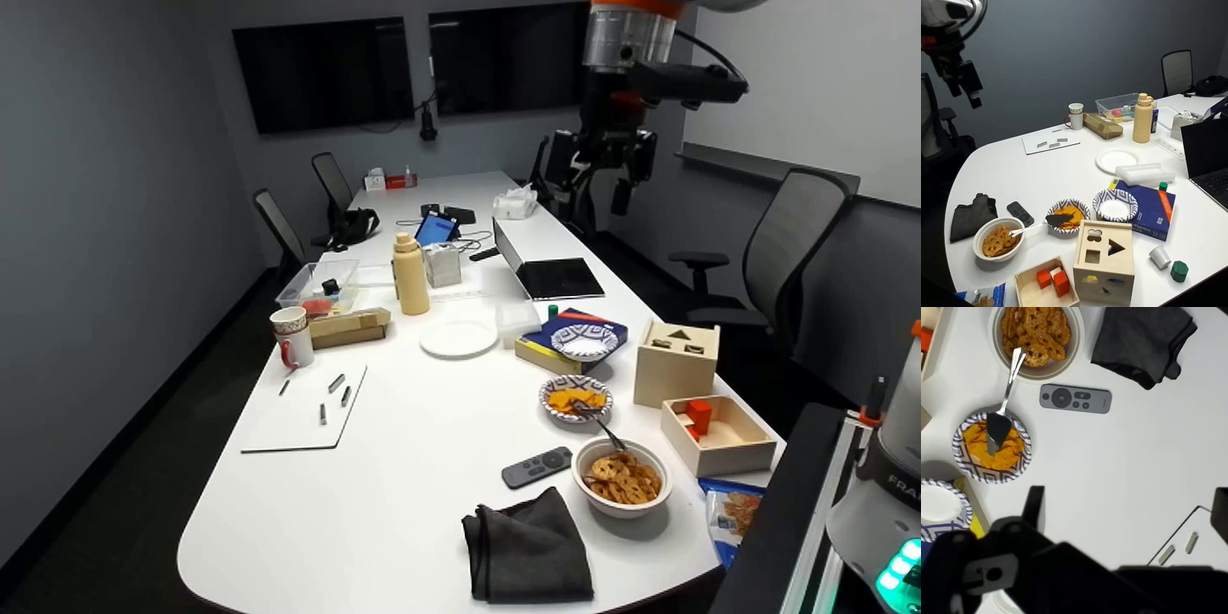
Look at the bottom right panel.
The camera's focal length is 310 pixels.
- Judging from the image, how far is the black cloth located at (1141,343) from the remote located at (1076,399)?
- The real-world distance between the black cloth located at (1141,343) and the remote located at (1076,399) is approximately 153 mm.
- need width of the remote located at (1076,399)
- The true width of the remote located at (1076,399) is 46 mm.
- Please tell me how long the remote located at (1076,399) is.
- The longest measurement of the remote located at (1076,399) is around 140 mm.
